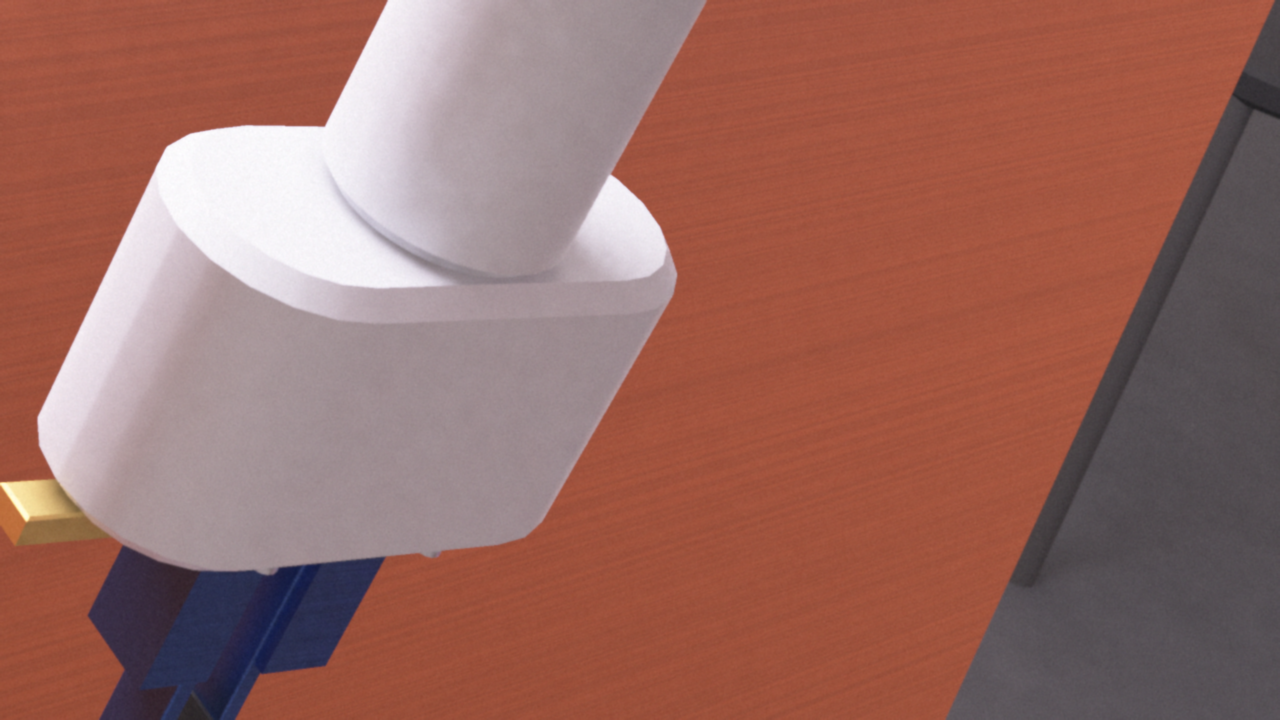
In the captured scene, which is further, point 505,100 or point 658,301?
point 658,301

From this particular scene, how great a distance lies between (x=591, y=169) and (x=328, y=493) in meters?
0.064

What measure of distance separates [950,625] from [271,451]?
1.958 feet

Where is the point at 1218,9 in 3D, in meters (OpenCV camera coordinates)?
(0.164, -0.099, 0.978)

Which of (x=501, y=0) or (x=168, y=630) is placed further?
(x=168, y=630)

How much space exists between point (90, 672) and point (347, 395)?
0.258 m

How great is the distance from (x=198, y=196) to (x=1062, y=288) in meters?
0.540

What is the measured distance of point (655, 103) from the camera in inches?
30.97

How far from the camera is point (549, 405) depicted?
53.9 centimetres

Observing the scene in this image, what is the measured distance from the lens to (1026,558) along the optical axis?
8.730 ft

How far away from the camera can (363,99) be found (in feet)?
1.667

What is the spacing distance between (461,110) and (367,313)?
32 mm

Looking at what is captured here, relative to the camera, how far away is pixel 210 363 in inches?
19.59

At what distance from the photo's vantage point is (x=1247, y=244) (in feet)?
11.330

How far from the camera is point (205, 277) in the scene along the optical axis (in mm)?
493

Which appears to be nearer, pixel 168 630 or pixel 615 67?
pixel 615 67

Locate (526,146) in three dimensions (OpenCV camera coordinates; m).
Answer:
(-0.016, -0.031, 0.499)

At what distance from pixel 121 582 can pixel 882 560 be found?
1.595 ft

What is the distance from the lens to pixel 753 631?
97.7 centimetres

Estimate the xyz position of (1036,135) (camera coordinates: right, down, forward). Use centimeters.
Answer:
(10.8, -6.1, 93.7)

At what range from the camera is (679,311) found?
2.778ft
